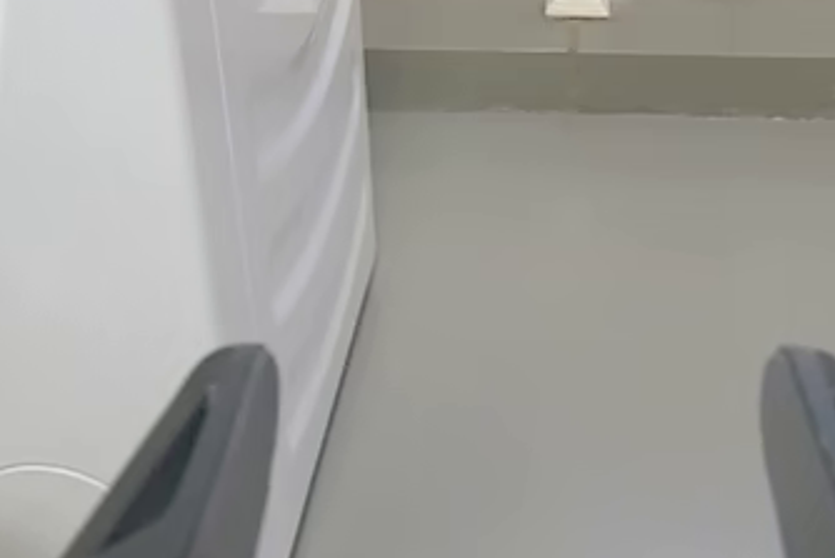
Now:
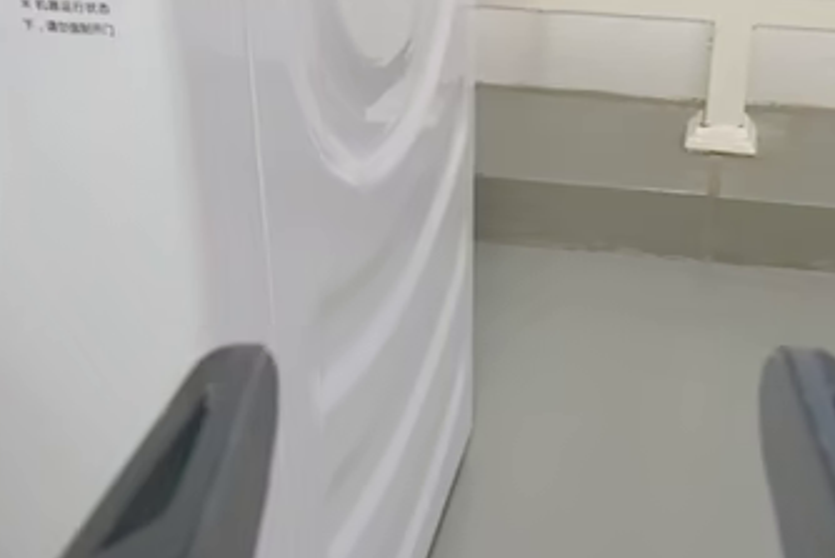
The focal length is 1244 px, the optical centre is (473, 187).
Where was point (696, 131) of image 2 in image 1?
out of view
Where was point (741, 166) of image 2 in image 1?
[596, 27]
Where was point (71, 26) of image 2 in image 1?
out of view
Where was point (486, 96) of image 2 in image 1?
out of view
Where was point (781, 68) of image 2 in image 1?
out of view
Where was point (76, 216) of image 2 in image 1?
out of view
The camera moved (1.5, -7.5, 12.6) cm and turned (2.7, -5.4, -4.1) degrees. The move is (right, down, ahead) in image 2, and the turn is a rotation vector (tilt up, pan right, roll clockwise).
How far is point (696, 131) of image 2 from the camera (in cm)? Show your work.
Same point in image 1: out of view, so can't triangulate
Depth by eye ≈ 122.5 cm
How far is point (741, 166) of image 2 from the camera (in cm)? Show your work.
Same point in image 1: (596, 27)
Lens distortion: small
Without the rotation = (596, 27) rotated by (-2.7, 5.4, 4.1) degrees = (724, 98)
Disparity in y = 98 - 166 = -68 px
Pixels from centre = 98 - 187 = -89 px
Depth = (focal length * move down - pixels from centre * move ahead) / disparity = (1244 * (-7.5) - (-89) * 12.6) / (-68) = (-9330 - (-1121.4)) / (-68) = -8208.6 / (-68) = 120.7 cm
